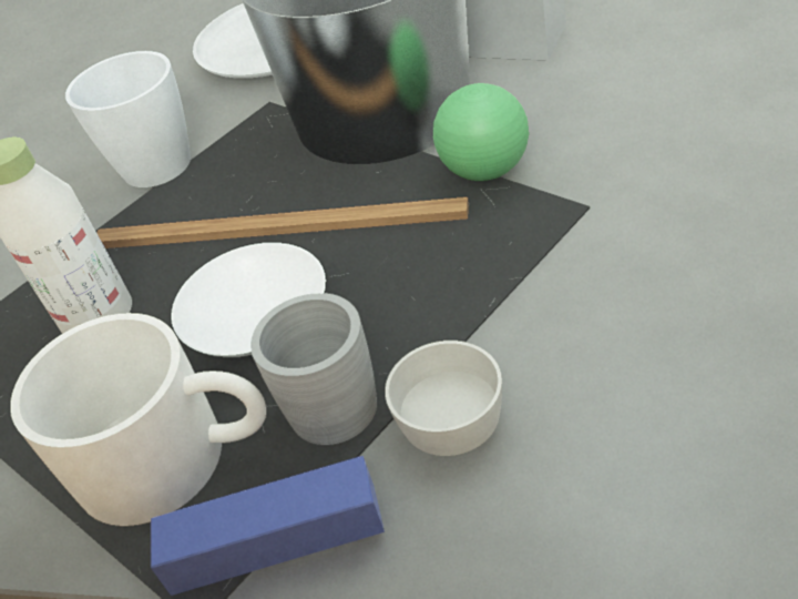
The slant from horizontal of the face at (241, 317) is 1°.
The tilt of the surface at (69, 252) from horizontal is 90°.
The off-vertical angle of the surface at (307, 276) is 46°.
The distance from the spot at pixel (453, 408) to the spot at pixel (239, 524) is 13.1 cm.
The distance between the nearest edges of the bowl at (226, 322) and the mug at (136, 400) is 1.8 cm.
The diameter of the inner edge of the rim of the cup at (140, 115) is 7.6 cm.
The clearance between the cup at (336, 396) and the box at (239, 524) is 3.2 cm.
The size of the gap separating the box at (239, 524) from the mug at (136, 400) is 2.0 cm.
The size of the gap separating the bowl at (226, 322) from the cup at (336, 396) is 1.4 cm.
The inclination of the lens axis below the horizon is 43°.
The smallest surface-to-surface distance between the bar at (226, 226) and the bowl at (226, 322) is 4.8 cm.
